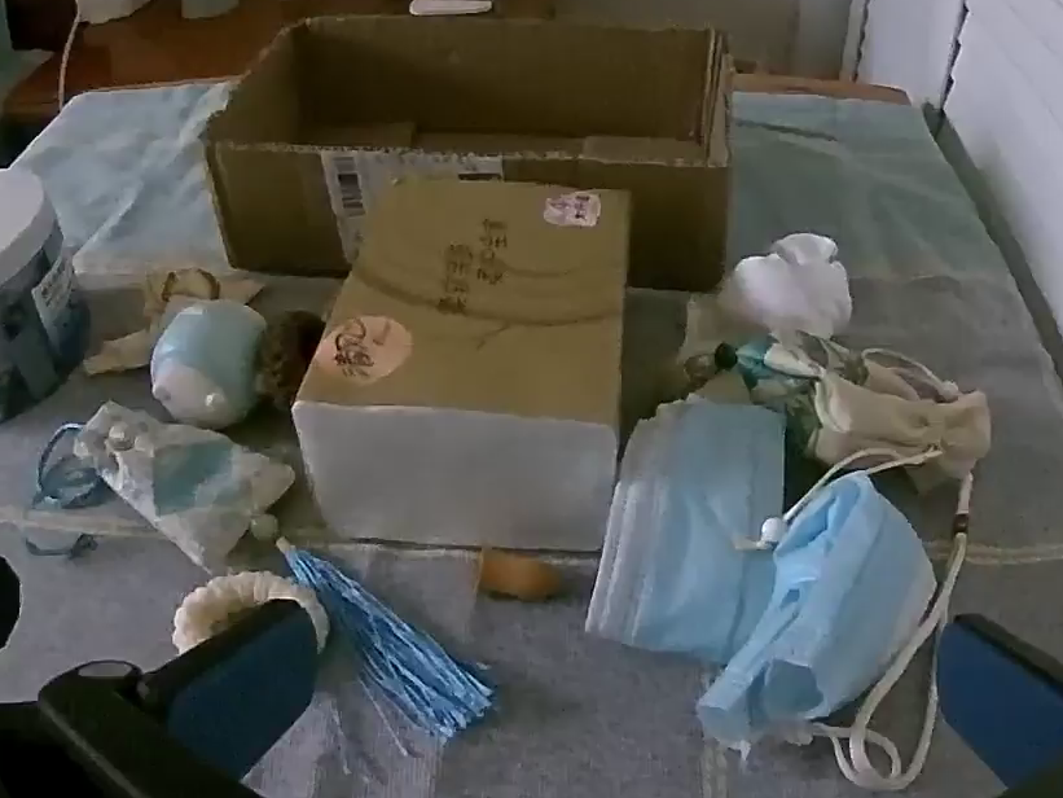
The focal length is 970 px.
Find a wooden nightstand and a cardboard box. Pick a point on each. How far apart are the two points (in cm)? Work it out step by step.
Wooden nightstand: pixel (156, 44), depth ≈ 76.2 cm
Cardboard box: pixel (457, 400), depth ≈ 26.9 cm
Difference in the image plane ≈ 50.9 cm
Depth difference = 76.2 - 26.9 = 49.3 cm
Straight-line distance = sqrt(difference in the image plane^2 + depth difference^2) = sqrt(50.9^2 + 49.3^2) = 70.9 cm
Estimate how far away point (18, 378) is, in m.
0.336
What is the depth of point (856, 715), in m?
0.261
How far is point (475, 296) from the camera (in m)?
0.303
